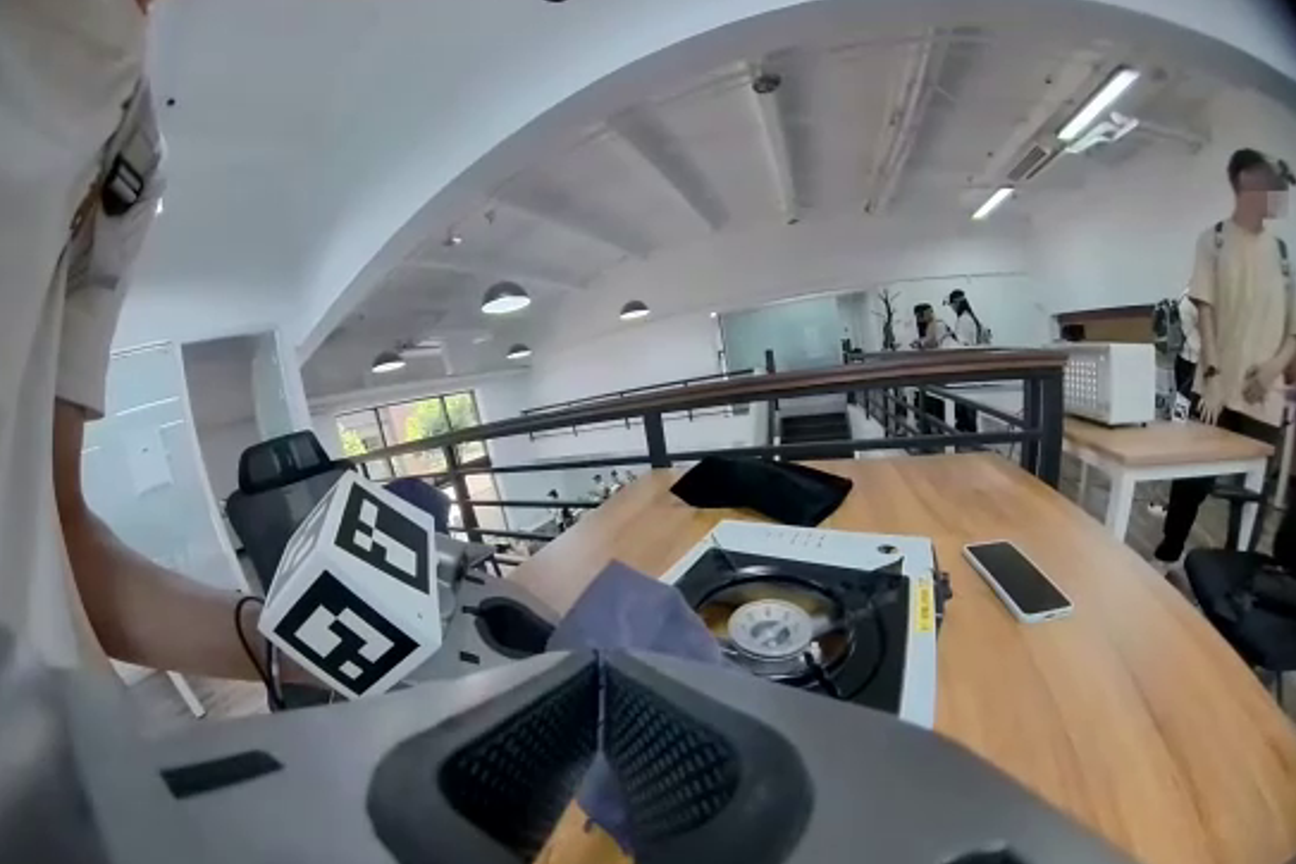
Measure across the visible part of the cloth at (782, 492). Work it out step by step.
Real span ≈ 30.0 cm
Edges: (686, 474), (838, 503)
Span in the image = √((838 − 686)² + (503 − 474)²) = 155 px
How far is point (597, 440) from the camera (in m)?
6.215
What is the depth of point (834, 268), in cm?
468.9
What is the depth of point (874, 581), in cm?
27.0
